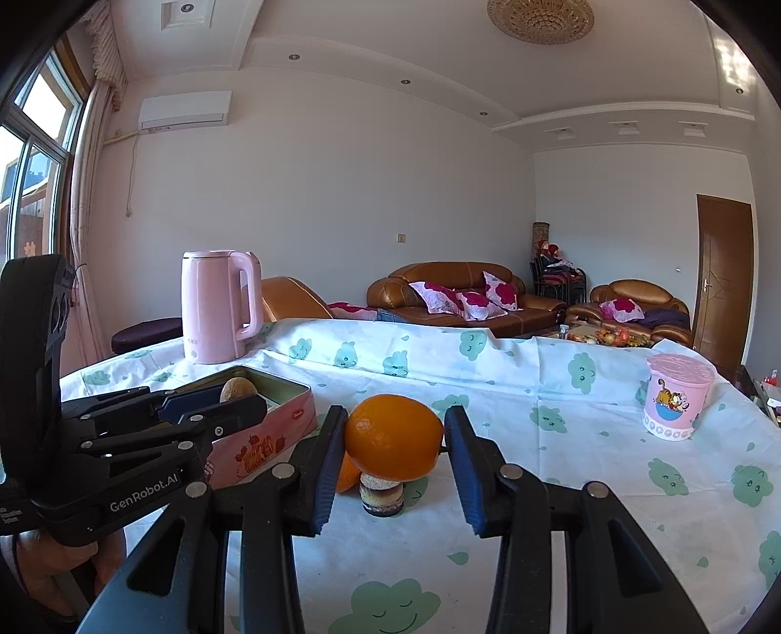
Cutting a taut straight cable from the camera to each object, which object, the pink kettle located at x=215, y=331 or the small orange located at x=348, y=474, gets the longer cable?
the pink kettle
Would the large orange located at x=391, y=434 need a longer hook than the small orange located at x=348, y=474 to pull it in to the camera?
no
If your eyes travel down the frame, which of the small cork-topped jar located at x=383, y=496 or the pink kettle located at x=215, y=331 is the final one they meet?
the small cork-topped jar
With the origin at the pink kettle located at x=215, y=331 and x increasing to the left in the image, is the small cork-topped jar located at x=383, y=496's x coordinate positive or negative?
negative
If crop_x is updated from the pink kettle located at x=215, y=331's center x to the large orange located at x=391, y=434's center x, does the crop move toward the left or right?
right
